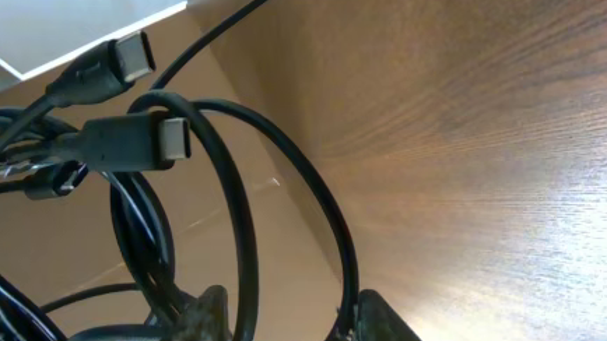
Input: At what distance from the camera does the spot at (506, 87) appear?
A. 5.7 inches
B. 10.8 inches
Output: B
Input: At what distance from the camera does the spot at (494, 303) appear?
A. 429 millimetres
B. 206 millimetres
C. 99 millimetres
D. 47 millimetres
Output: A
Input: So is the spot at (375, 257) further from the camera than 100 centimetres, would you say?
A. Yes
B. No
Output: B
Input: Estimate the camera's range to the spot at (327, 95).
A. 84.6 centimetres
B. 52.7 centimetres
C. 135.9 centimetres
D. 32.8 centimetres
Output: B
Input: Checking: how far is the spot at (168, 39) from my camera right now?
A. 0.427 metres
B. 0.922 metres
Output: B
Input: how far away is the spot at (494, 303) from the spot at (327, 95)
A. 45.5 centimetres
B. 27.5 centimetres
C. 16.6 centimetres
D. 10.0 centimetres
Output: B
